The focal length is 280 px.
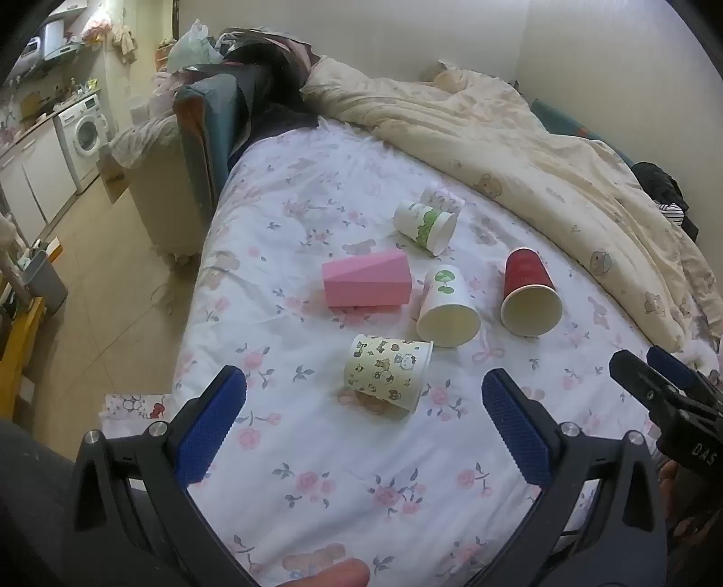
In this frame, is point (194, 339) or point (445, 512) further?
point (194, 339)

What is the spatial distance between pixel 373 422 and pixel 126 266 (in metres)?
1.278

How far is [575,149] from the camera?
66.1cm

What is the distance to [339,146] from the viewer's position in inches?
24.60

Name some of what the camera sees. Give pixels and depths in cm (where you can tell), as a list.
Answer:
- pink square cup (367, 281): 29.7 cm
- green-banded cup (426, 227): 38.2 cm
- floor (100, 294)
- washing machine (84, 131)
- floral bed sheet (316, 497): 18.2 cm
- yellow cartoon-print cup (387, 376): 22.5 cm

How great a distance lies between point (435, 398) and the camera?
26.9 cm

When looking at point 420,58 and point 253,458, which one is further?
point 420,58

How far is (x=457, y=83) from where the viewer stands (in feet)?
3.203

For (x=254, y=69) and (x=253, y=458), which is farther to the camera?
(x=254, y=69)

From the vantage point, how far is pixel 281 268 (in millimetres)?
350

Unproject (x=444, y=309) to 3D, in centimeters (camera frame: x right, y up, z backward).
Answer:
(8.3, -2.0, -27.5)

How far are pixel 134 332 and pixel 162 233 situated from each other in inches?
14.47

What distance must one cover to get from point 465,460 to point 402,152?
67.8 centimetres

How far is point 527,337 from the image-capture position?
33.0 cm

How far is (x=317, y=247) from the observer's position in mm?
392

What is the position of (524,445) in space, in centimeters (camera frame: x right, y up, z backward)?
(5.1, -4.9, -6.7)

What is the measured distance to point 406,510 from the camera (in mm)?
185

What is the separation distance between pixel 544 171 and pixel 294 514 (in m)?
0.882
